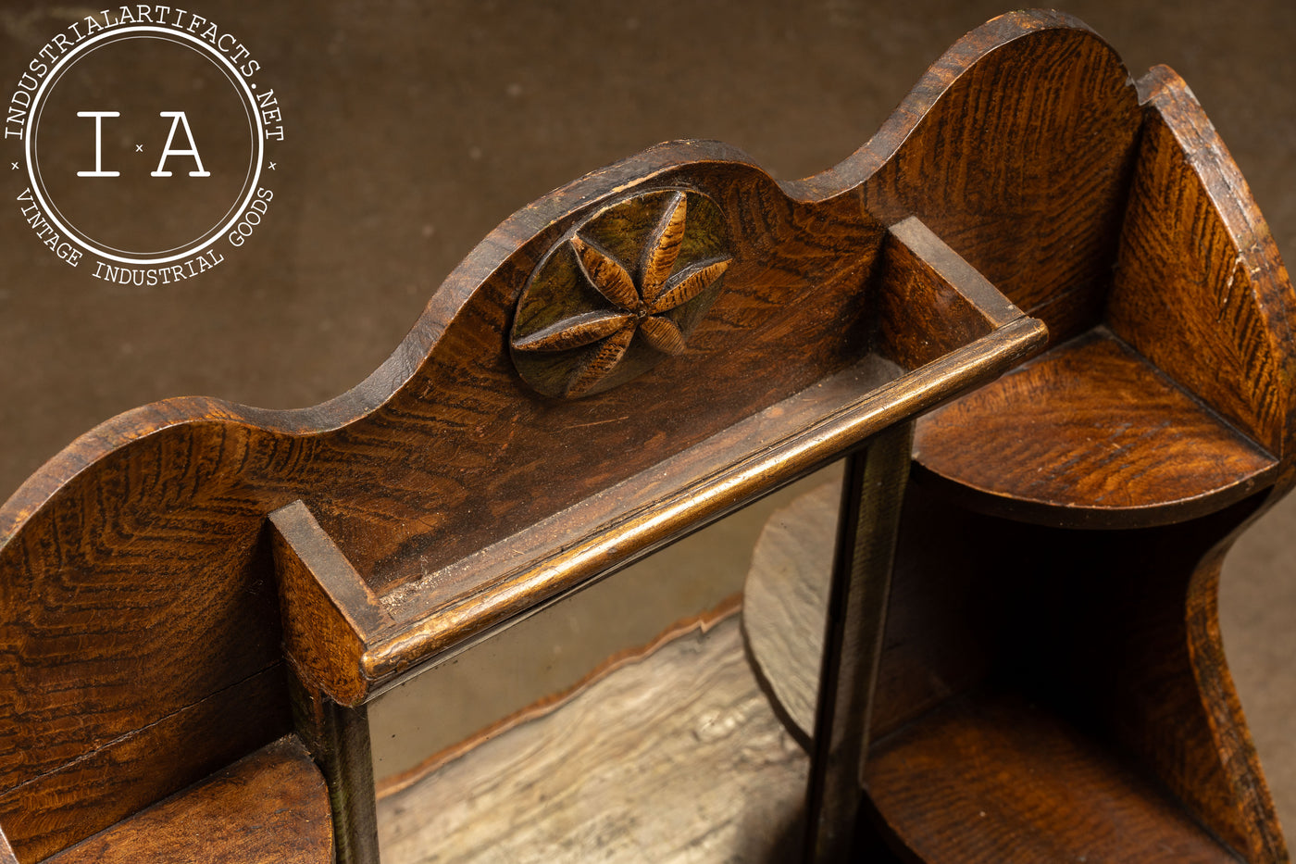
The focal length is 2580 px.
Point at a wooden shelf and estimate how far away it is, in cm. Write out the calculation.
Position in the image: (1088, 444)
Endpoints: (916, 433), (1277, 462)
Size in the image = √((1277 − 916)² + (462 − 433)²) = 362 px
Real size ≈ 13.3 cm
Distance = focal length × real size / size in the image = 2580 × 13.3 / 362 = 94.8 cm
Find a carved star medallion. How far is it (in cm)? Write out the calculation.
Position in the image: (619, 292)
Endpoints: (524, 378), (716, 206)
Size in the image = √((716 − 524)² + (378 − 206)²) = 258 px
Real size ≈ 8.0 cm
Distance = focal length × real size / size in the image = 2580 × 8.0 / 258 = 80.0 cm
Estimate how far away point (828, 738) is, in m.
0.984
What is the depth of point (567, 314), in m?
0.798
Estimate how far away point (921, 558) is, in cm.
105.3
